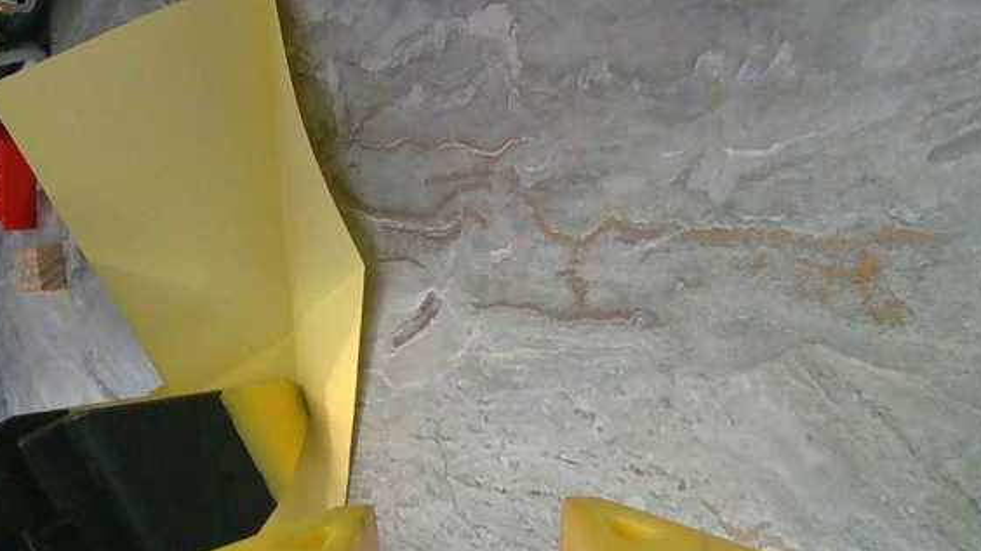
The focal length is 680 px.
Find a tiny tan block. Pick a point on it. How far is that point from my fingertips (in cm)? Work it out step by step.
Where the fingertips would meet: at (470, 534), depth ≈ 9.3 cm
Tiny tan block: at (40, 266), depth ≈ 41.3 cm
Ahead = object depth − fingertip depth = 41.3 − 9.3 = 32.0 cm
Right of the fingertips ≈ -26.0 cm
Down from the fingertips ≈ -4.2 cm
Total distance = √(ahead² + right² + down²) = √(32.0² + (-26.0)² + (-4.2)²) = 41.4 cm
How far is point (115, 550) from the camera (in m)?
0.164
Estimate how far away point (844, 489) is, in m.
0.104
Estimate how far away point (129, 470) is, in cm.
16.5
